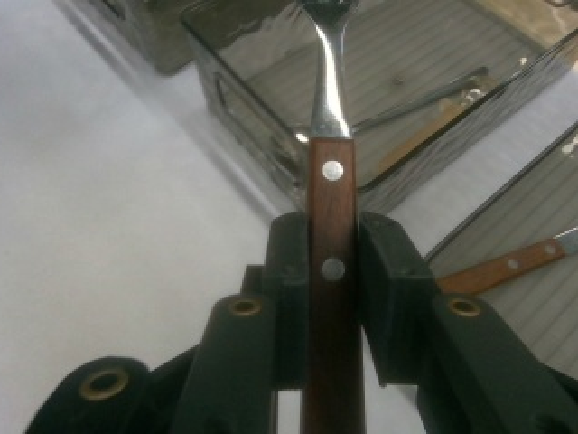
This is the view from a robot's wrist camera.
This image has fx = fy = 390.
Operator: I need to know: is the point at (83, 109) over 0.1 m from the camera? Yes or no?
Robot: yes
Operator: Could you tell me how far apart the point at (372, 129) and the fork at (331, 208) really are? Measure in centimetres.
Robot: 21.0
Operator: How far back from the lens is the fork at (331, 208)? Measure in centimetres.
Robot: 8.8
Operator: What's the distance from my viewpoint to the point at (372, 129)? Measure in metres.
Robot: 0.282
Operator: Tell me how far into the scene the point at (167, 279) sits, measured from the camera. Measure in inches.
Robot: 9.4
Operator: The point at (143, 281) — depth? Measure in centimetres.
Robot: 23.8
